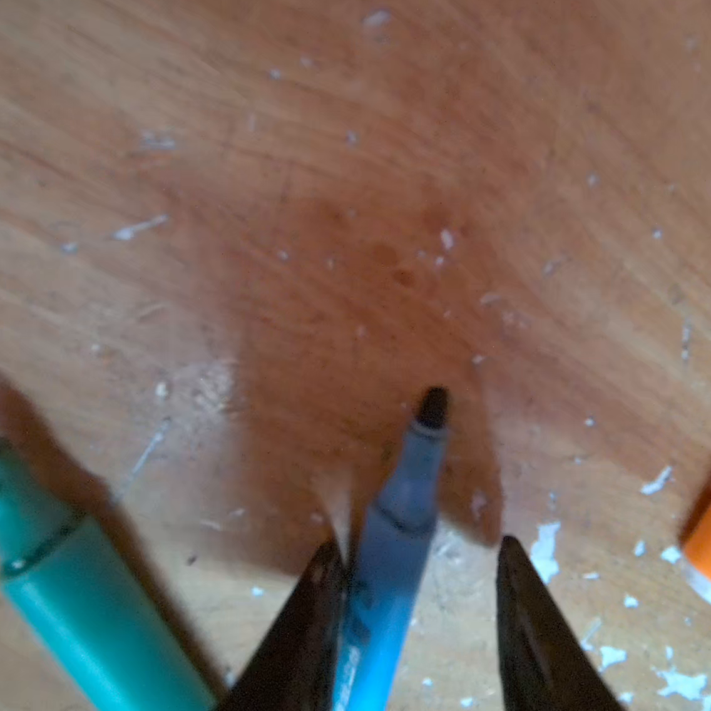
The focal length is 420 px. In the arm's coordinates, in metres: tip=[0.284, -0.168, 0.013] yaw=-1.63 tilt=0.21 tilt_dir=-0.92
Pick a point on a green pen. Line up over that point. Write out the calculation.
Green pen: at (60, 578)
Where the gripper would land: (407, 564)
Error right in the picture: about -0.063 m
Error up in the picture: about 0.014 m, after correcting for the viewing angle (in raw pixels, the point is below the landing spot)
Picture right, in the arm's axes = (cos(yaw), sin(yaw)) = (cos(-1.63), sin(-1.63)) = (-0.059, -0.998)
Picture up, in the arm's axes = (-sin(yaw), cos(yaw)) = (0.998, -0.059)
Move = error right * picture right + error up * picture up = -0.063 * (-0.059, -0.998) + 0.014 * (0.998, -0.059) = (0.018, 0.062) m
Goal = tip + move = (0.284, -0.168) + (0.018, 0.062) = (0.302, -0.106) m
Length of the move = sqrt(0.018^2 + 0.062^2) = 0.065 m
Lined up to begin with (within 0.02 m)? 0.065 >= 0.02, so no
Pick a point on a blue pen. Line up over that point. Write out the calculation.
Blue pen: at (398, 546)
Where the gripper would land: (407, 564)
Error right in the picture: about -0.003 m
Error up in the picture: about 0.011 m
Picture right, in the arm's axes = (cos(yaw), sin(yaw)) = (cos(-1.63), sin(-1.63)) = (-0.059, -0.998)
Picture up, in the arm's axes = (-sin(yaw), cos(yaw)) = (0.998, -0.059)
Move = error right * picture right + error up * picture up = -0.003 * (-0.059, -0.998) + 0.011 * (0.998, -0.059) = (0.011, 0.002) m
Goal = tip + move = (0.284, -0.168) + (0.011, 0.002) = (0.295, -0.166) m
Length of the move = sqrt(0.011^2 + 0.002^2) = 0.011 m
Lined up to begin with (within 0.02 m)? 0.011 < 0.02, so yes
